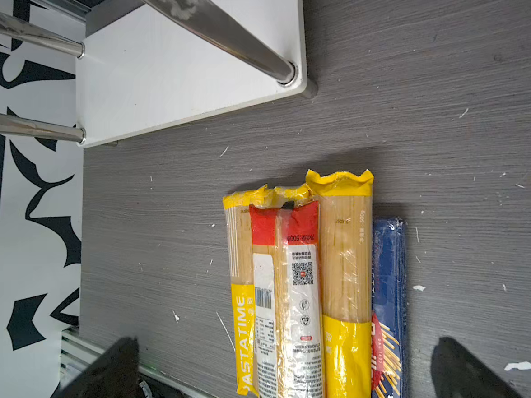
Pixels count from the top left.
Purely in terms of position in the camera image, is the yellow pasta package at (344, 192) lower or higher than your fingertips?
higher
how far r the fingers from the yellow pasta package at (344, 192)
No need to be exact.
~261 mm
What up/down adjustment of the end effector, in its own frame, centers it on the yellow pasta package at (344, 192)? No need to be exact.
down 81 mm
